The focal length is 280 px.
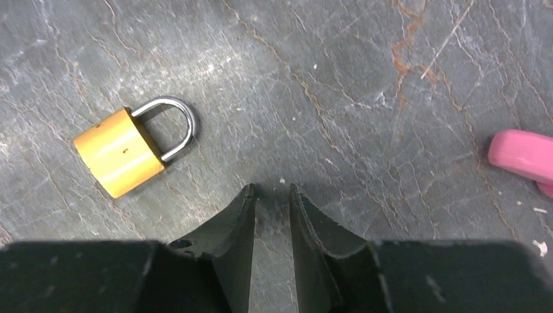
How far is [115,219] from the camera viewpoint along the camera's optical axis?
0.506 feet

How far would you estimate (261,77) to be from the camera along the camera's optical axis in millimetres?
147

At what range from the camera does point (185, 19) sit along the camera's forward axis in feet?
0.470

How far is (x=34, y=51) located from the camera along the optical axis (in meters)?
0.144

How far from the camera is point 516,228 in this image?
0.159 meters

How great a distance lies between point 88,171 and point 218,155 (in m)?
0.071

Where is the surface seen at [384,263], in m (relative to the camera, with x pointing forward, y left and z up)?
(0.032, -0.013, -0.012)

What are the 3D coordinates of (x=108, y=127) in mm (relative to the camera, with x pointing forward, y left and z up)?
(137, 81, 15)

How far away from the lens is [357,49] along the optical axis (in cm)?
14.7

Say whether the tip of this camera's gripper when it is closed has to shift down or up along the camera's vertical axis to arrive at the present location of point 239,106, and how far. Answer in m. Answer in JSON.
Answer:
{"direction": "up", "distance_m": 0.044}

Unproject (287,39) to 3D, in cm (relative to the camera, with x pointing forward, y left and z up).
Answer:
(14.5, -0.6, 6.1)

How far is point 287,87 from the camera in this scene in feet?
0.486

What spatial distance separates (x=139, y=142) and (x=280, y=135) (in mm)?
71

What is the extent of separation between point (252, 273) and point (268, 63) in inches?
4.56

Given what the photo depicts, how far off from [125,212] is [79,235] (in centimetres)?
2.9

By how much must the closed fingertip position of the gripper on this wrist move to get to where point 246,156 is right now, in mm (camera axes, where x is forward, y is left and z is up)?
(2, 14, 18)

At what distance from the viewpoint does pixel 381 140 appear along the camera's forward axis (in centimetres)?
15.2

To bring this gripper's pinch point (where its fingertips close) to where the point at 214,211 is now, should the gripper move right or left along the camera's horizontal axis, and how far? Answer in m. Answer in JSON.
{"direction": "left", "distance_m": 0.032}

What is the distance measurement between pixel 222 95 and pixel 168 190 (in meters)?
0.059

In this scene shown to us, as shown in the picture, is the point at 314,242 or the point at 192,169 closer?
the point at 314,242

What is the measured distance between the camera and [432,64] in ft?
0.486

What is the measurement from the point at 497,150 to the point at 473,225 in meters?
0.047

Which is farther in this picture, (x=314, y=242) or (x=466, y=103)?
(x=466, y=103)

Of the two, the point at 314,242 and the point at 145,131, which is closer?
the point at 314,242

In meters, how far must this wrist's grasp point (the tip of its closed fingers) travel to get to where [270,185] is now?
0.005
